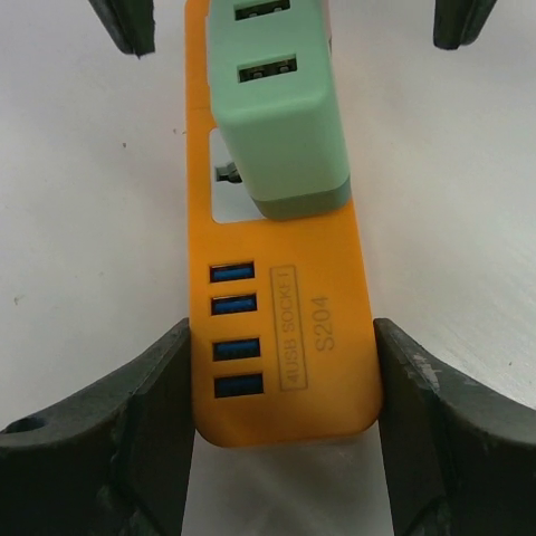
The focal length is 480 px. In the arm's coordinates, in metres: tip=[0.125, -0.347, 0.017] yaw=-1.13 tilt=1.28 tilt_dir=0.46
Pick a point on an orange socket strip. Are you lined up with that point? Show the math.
Orange socket strip: at (340, 280)
Where the gripper would land if lowered vertically: (289, 329)
Offset right in the picture ≈ 0.016 m
Offset up in the picture ≈ 0.005 m
Picture right, in the arm's axes = (cos(yaw), sin(yaw)) = (cos(-1.13), sin(-1.13)) = (0.427, -0.904)
Picture up, in the arm's axes = (-sin(yaw), cos(yaw)) = (0.904, 0.427)
Move = offset right * picture right + offset up * picture up = 0.016 * (0.427, -0.904) + 0.005 * (0.904, 0.427) = (0.011, -0.012) m
New position = tip + move = (0.125, -0.347) + (0.011, -0.012) = (0.136, -0.359) m
Length of the move = sqrt(0.011^2 + (-0.012)^2) = 0.016 m
Lined up (within 0.02 m)? 0.016 < 0.02, so yes
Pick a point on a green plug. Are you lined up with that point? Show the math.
Green plug: at (278, 124)
Where the gripper would land if lowered vertically: (289, 329)
Offset right in the picture ≈ 0.003 m
Offset up in the picture ≈ 0.024 m
Picture right, in the arm's axes = (cos(yaw), sin(yaw)) = (cos(-1.13), sin(-1.13)) = (0.427, -0.904)
Picture up, in the arm's axes = (-sin(yaw), cos(yaw)) = (0.904, 0.427)
Move = offset right * picture right + offset up * picture up = 0.003 * (0.427, -0.904) + 0.024 * (0.904, 0.427) = (0.023, 0.008) m
New position = tip + move = (0.125, -0.347) + (0.023, 0.008) = (0.148, -0.339) m
Length of the move = sqrt(0.023^2 + 0.008^2) = 0.024 m
Lined up (within 0.02 m)? 0.024 >= 0.02, so no
